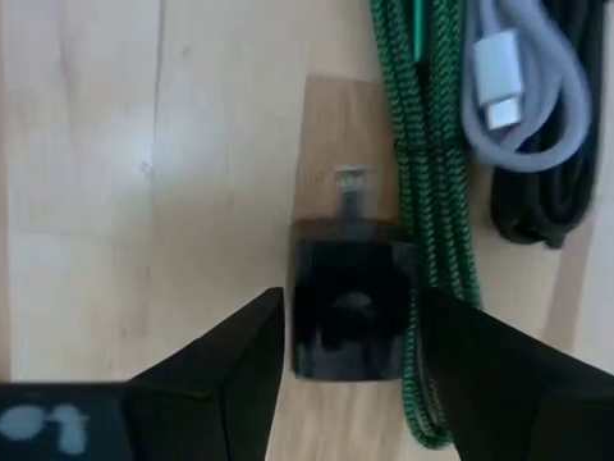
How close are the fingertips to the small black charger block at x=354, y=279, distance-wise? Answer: 0.008 m.
